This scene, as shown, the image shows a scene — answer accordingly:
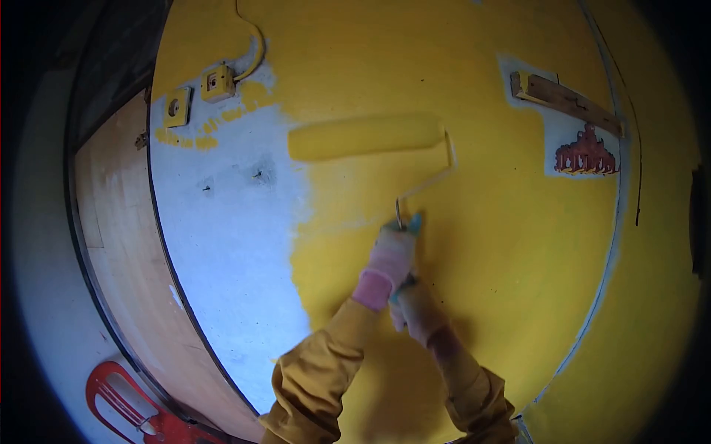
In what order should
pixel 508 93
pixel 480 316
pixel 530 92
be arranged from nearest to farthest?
1. pixel 530 92
2. pixel 508 93
3. pixel 480 316

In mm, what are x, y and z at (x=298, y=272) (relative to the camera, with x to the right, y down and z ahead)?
(-119, 97, 423)

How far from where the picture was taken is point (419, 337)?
0.281 meters

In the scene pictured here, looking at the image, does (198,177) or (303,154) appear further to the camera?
(198,177)

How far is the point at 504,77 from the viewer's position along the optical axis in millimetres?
328

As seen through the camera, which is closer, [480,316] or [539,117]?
[539,117]

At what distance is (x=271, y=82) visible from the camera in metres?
0.324

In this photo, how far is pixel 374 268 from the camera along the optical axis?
0.291m

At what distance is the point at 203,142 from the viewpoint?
34.3 centimetres

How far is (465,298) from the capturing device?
450mm

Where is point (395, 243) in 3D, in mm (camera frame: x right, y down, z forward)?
(47, 28, 292)

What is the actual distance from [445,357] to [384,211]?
0.862 ft

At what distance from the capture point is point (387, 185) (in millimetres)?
389

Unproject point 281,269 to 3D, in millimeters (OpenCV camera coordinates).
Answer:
(-153, 94, 422)

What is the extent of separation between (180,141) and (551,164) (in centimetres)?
81.7

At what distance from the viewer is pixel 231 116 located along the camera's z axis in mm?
333

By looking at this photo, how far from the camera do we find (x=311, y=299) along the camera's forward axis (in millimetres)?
439

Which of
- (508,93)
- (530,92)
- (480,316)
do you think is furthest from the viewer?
(480,316)

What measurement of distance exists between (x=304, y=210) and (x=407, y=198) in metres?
0.182

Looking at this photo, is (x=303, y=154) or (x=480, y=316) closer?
(x=303, y=154)

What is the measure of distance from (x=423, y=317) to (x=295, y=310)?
286 millimetres

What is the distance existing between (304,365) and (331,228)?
0.238 meters

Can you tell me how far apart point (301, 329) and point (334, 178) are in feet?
1.113
